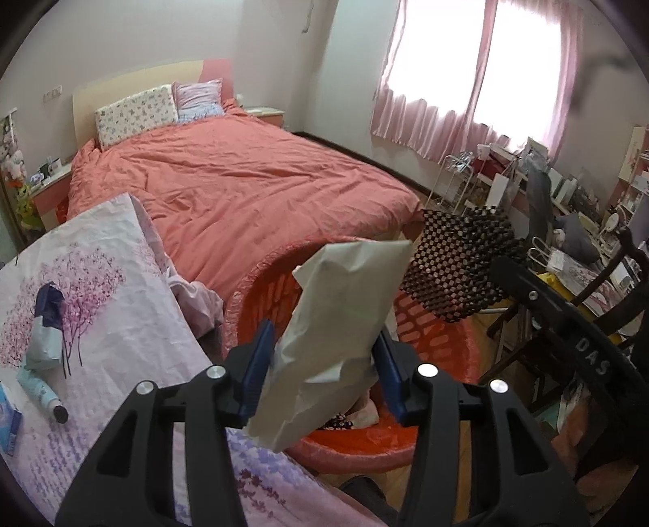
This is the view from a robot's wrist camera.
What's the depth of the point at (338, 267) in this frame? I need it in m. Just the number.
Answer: 0.092
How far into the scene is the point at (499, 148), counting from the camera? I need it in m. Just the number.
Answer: 1.273
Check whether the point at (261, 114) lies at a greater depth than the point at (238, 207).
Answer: yes
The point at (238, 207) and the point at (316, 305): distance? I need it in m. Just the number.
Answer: 0.750
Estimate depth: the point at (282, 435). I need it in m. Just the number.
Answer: 0.098
